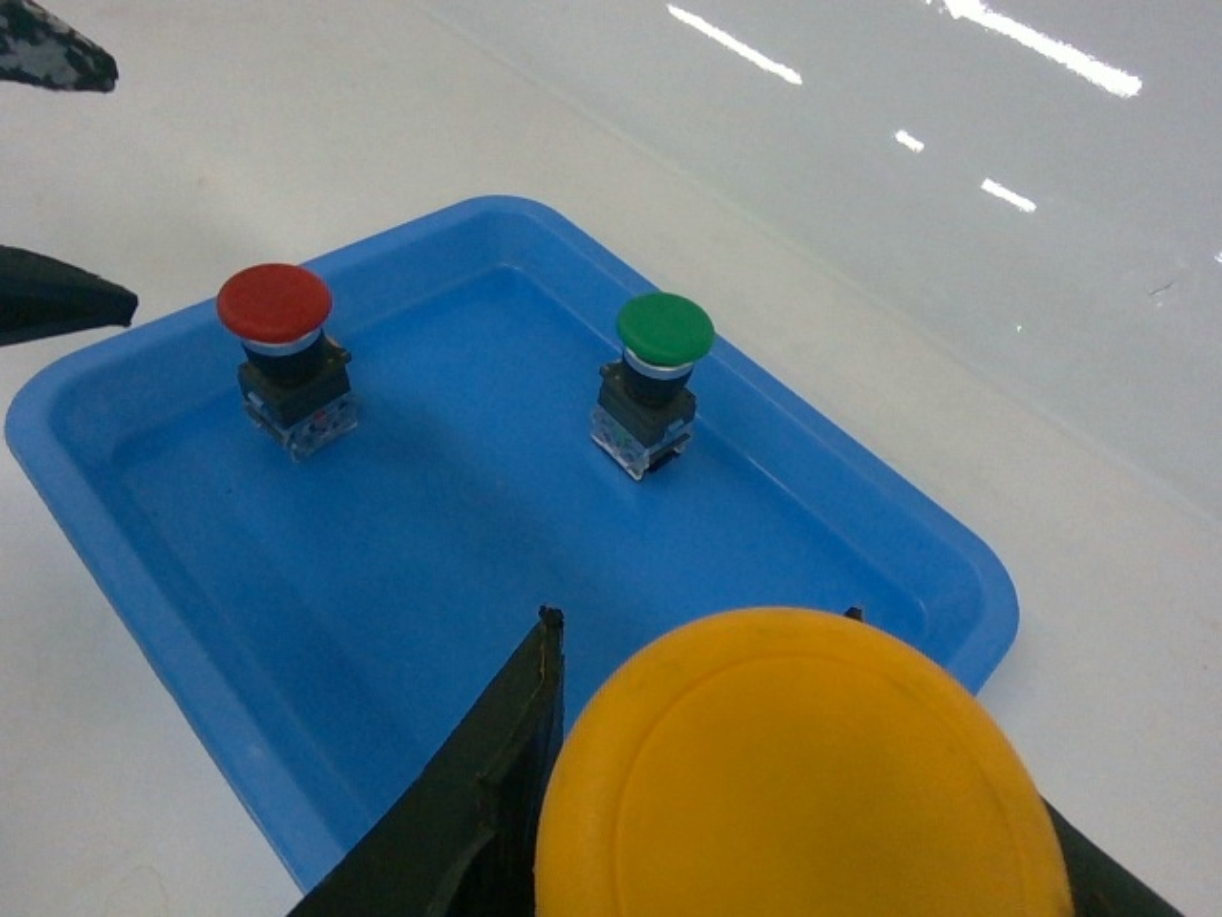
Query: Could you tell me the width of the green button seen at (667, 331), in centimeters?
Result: 3.7 cm
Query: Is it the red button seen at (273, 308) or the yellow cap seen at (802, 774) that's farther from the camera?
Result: the red button
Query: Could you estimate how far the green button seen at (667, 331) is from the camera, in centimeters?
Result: 29.1 cm
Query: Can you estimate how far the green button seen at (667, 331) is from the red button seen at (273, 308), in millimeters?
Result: 142 mm
